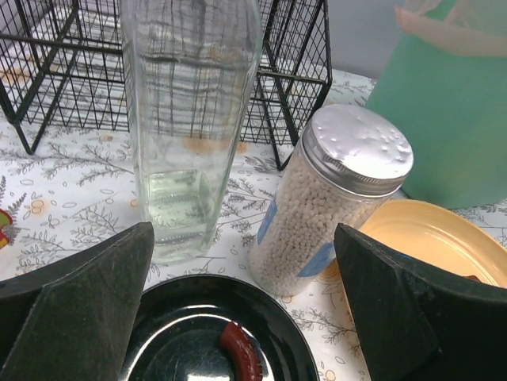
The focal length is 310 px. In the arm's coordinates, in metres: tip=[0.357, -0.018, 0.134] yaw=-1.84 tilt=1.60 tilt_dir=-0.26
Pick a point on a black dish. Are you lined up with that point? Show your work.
Black dish: at (184, 313)
Where the gripper would land if lowered straight down: (213, 311)
Gap right in the image: about -0.020 m
Gap up in the image: about -0.002 m
Image right, in the arm's axes = (cos(yaw), sin(yaw)) = (cos(-1.84), sin(-1.84)) = (-0.266, -0.964)
Image up, in the arm's axes = (-sin(yaw), cos(yaw)) = (0.964, -0.266)
Move = gap right * image right + gap up * image up = -0.020 * (-0.266, -0.964) + (-0.002) * (0.964, -0.266) = (0.003, 0.020) m
Goal = tip + move = (0.357, -0.018) + (0.003, 0.020) = (0.360, 0.002) m
Length of the move = sqrt(0.003^2 + 0.020^2) = 0.02022 m
Lined up (within 0.02 m)? 0.02022 >= 0.02, so no
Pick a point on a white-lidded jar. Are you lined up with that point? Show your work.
White-lidded jar: at (351, 160)
Where the gripper would land if lowered straight down: (213, 311)
Gap right in the image: about 0.044 m
Gap up in the image: about 0.022 m
Image right, in the arm's axes = (cos(yaw), sin(yaw)) = (cos(-1.84), sin(-1.84)) = (-0.266, -0.964)
Image up, in the arm's axes = (-sin(yaw), cos(yaw)) = (0.964, -0.266)
Move = gap right * image right + gap up * image up = 0.044 * (-0.266, -0.964) + 0.022 * (0.964, -0.266) = (0.010, -0.048) m
Goal = tip + move = (0.357, -0.018) + (0.010, -0.048) = (0.367, -0.066) m
Length of the move = sqrt(0.010^2 + (-0.048)^2) = 0.049 m
Lined up (within 0.02 m)? 0.049 >= 0.02, so no
